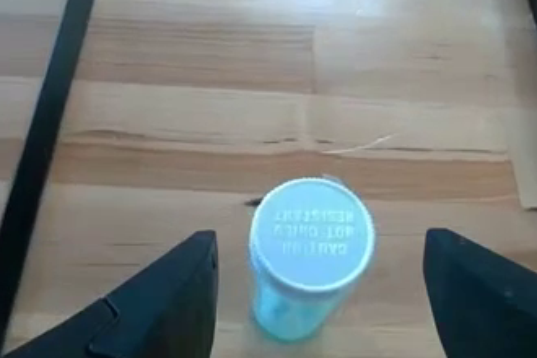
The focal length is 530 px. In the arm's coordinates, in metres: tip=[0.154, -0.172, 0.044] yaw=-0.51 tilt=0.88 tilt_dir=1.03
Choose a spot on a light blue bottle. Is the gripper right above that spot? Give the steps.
Light blue bottle: pixel (308, 259)
Spot straight below the gripper: (331, 252)
Gap right in the picture: about -0.005 m
Gap up in the picture: about -0.002 m
Picture right, in the arm's axes = (cos(yaw), sin(yaw)) = (cos(-0.51), sin(-0.51)) = (0.873, -0.488)
Picture up, in the arm's axes = (-sin(yaw), cos(yaw)) = (0.488, 0.873)
Move = gap right * picture right + gap up * picture up = -0.005 * (0.873, -0.488) + (-0.002) * (0.488, 0.873) = (-0.005, 0.001) m
New position = tip + move = (0.154, -0.172) + (-0.005, 0.001) = (0.149, -0.171) m
Length of the move = sqrt((-0.005)^2 + 0.001^2) = 0.005 m
Lined up (within 0.02 m)? 0.005 < 0.02, so yes
